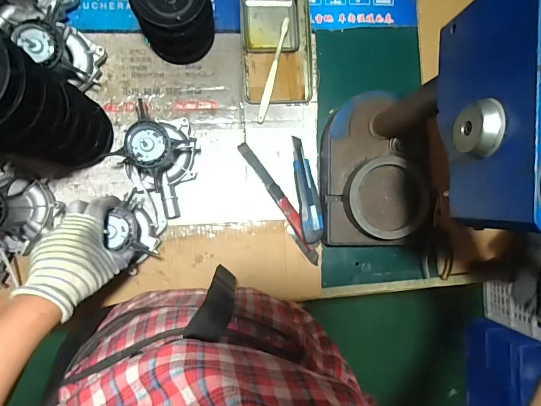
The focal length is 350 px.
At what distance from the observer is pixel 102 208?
1.469 feet

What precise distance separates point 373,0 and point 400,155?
288 millimetres

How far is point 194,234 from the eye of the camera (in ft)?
1.932

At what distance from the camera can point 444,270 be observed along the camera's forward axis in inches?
24.71

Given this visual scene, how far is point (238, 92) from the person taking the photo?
60.2 cm

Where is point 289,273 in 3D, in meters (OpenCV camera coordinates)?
(0.033, 0.121, 0.605)

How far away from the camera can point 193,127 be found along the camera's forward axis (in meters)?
0.589

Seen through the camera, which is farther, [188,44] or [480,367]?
[480,367]

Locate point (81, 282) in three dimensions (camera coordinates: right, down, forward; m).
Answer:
(-0.216, 0.091, 0.402)

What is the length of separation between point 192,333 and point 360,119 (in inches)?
16.83

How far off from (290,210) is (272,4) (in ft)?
1.153

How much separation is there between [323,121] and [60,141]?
400 mm

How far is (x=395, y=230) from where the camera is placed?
547mm

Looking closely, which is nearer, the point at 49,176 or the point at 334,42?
the point at 49,176

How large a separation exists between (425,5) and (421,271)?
0.471 metres

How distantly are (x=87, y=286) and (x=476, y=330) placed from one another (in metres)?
1.403

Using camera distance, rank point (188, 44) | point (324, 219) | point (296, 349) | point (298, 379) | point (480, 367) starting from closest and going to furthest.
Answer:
point (298, 379)
point (296, 349)
point (188, 44)
point (324, 219)
point (480, 367)

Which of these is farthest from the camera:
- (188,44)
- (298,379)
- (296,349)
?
(188,44)

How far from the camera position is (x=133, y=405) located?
21.0 cm

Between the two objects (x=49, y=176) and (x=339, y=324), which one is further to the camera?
(x=339, y=324)

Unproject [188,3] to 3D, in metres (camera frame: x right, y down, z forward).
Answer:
(-0.110, -0.268, 0.475)

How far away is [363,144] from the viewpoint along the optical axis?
58.1 cm

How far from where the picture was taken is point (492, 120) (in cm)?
27.0
